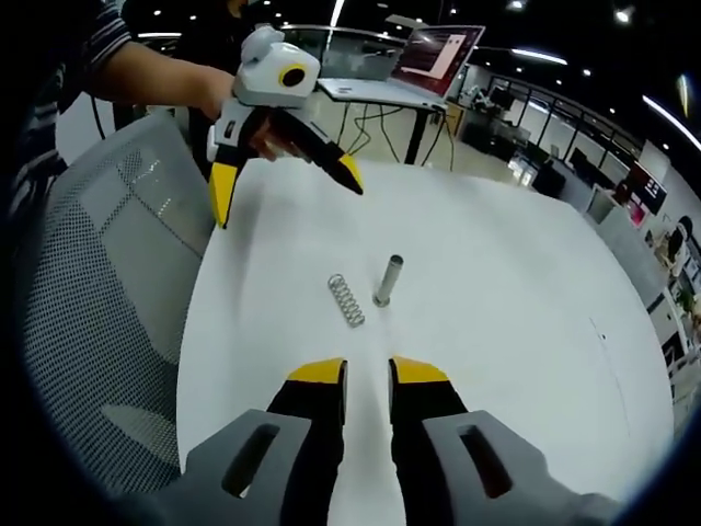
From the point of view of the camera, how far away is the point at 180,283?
20.5 centimetres

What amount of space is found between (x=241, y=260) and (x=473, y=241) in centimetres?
32.1

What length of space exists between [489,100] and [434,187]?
521.8 cm

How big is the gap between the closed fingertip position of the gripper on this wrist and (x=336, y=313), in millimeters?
87

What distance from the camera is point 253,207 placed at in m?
0.300

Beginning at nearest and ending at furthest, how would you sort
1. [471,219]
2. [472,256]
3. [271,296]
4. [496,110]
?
[271,296] < [472,256] < [471,219] < [496,110]

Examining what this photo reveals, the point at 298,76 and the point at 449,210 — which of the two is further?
the point at 449,210

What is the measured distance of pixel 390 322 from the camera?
0.688 ft

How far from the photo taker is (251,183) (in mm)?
345

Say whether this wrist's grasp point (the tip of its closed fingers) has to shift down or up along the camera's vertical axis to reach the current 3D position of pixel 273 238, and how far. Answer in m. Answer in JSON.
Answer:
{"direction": "up", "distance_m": 0.089}

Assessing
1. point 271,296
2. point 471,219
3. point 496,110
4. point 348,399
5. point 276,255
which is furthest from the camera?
point 496,110

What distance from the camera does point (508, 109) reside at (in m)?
3.417

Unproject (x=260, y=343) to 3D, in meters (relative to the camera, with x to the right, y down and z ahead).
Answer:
(-0.083, 0.069, 0.174)

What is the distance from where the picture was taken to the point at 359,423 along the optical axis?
0.466ft

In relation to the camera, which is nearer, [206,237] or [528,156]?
[206,237]

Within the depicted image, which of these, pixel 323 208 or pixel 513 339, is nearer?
pixel 513 339

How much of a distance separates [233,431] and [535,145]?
19.596ft

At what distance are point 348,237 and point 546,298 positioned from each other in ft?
1.019

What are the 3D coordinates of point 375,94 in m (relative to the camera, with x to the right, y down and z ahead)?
(0.032, -0.343, 0.391)

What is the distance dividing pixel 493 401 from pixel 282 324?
0.682ft

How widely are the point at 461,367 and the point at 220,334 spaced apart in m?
0.219

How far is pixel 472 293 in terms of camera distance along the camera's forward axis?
0.828 feet

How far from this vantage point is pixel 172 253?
0.203m

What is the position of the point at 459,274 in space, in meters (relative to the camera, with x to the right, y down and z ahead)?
(0.125, 0.017, 0.271)

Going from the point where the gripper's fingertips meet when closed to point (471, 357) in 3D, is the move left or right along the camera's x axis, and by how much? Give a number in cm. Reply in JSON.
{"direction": "right", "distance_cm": 10.4}

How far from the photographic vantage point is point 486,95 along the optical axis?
11.995 feet

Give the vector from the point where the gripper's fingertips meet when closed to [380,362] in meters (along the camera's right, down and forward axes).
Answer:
(0.014, 0.023, 0.056)
